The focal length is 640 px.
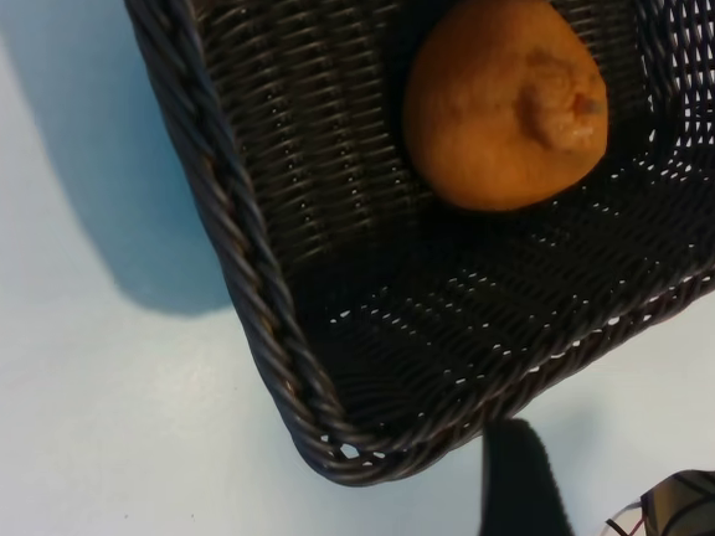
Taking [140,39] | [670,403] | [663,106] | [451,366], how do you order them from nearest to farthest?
[140,39], [451,366], [663,106], [670,403]

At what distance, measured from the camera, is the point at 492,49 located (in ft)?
0.742

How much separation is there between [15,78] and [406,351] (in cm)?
15.1

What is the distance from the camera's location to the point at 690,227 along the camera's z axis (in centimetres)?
25.3

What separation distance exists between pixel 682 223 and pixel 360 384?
0.145 m

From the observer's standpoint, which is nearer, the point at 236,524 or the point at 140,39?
the point at 140,39

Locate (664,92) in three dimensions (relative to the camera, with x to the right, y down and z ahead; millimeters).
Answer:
(142, -81, 295)

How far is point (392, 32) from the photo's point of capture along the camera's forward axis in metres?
0.243

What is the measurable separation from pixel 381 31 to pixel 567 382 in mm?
223

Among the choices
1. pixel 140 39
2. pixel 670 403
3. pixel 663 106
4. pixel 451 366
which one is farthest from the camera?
pixel 670 403

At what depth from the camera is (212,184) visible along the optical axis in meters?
0.159

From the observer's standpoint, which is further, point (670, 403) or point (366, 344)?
point (670, 403)

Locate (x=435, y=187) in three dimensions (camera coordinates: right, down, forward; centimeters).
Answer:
(3.1, -3.2, 25.3)

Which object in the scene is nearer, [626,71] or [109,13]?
[109,13]

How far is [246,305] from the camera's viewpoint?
16.8cm

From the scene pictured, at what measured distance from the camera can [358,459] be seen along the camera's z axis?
189mm

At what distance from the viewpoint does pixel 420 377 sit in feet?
0.702

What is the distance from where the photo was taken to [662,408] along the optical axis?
419 mm

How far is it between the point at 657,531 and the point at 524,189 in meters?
0.328

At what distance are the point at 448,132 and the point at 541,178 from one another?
40 millimetres

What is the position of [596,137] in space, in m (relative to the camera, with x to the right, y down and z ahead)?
(0.088, -0.048, 0.235)

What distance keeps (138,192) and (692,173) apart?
0.233 meters

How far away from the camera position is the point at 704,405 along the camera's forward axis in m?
0.447
